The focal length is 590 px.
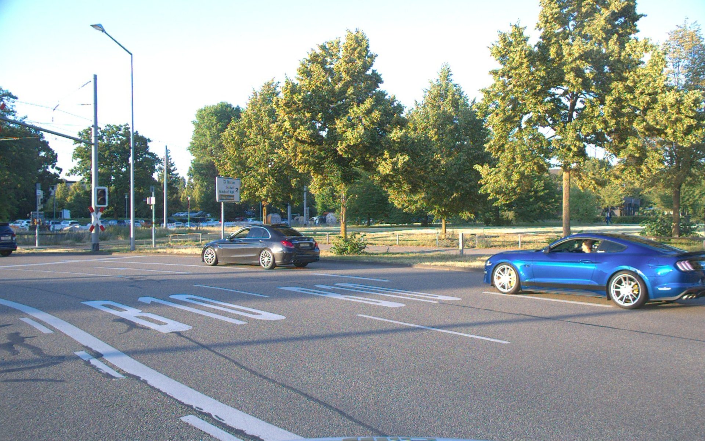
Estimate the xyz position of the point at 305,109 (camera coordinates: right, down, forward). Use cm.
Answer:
(-216, -419, 2433)

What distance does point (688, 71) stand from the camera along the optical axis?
23516 millimetres

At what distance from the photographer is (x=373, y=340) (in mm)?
7639

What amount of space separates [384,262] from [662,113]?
32.9 feet

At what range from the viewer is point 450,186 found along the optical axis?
30.1 m

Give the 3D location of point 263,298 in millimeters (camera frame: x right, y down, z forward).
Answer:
(-1860, 1523, 11638)

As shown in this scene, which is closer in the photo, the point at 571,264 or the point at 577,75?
the point at 571,264

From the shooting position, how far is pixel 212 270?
18.3 metres

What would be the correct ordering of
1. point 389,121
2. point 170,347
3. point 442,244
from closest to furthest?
point 170,347, point 389,121, point 442,244

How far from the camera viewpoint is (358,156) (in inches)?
971

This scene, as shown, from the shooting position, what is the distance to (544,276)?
40.7ft

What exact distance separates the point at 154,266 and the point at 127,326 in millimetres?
11889

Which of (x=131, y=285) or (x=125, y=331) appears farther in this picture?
(x=131, y=285)

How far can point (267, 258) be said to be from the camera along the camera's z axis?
64.4ft

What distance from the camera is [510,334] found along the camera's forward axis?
8.04m

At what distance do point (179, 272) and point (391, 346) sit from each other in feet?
38.9

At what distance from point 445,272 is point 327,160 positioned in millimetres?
10346

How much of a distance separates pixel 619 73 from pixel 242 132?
25203 millimetres

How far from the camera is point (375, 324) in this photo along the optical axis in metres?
8.70

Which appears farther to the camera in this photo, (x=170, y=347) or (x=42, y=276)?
(x=42, y=276)

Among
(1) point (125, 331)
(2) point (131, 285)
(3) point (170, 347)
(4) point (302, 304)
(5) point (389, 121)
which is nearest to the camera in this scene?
(3) point (170, 347)

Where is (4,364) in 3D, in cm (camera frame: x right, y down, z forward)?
(-371, 148, 622)

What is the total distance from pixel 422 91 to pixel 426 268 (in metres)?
15.8
